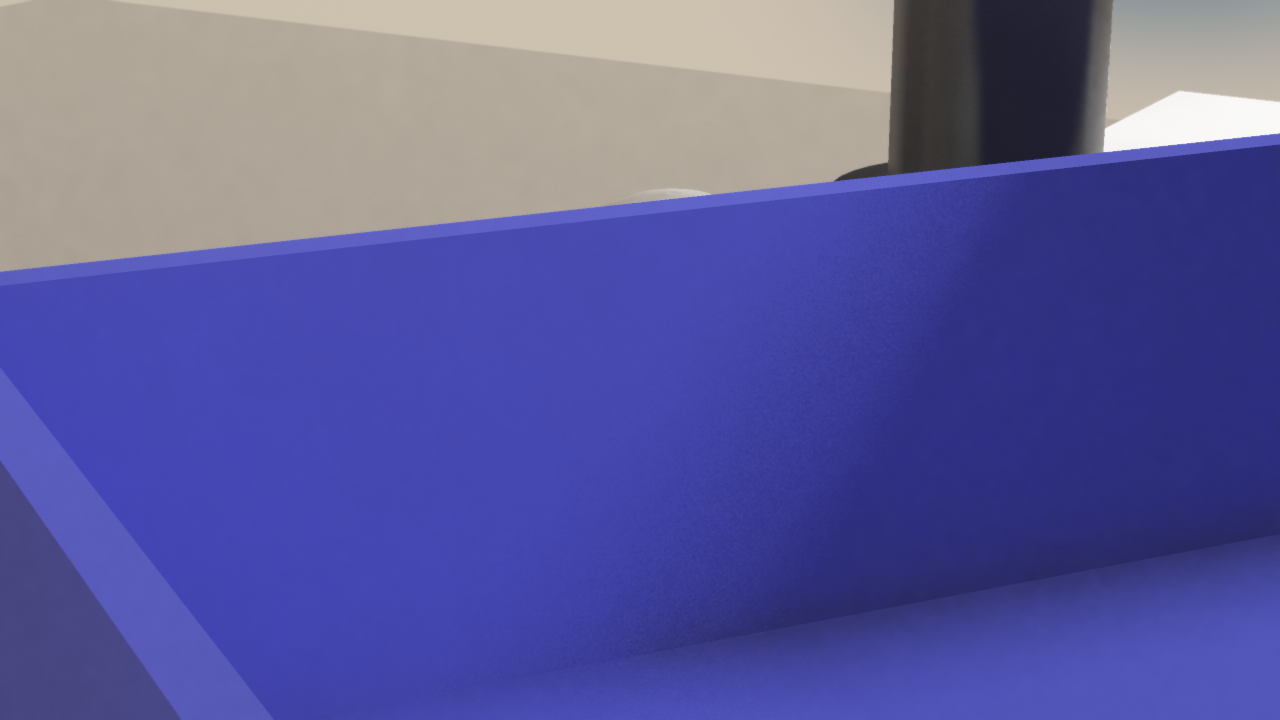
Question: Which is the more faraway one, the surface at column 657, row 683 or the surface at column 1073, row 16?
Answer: the surface at column 1073, row 16

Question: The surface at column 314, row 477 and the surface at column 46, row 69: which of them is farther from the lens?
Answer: the surface at column 46, row 69

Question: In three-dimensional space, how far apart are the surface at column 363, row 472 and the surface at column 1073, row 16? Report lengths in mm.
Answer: 224 millimetres

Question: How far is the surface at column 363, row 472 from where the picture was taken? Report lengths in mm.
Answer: 377 millimetres

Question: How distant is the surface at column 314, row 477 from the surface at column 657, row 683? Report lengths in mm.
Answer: 64 millimetres

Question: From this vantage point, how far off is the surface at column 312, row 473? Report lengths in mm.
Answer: 373 millimetres

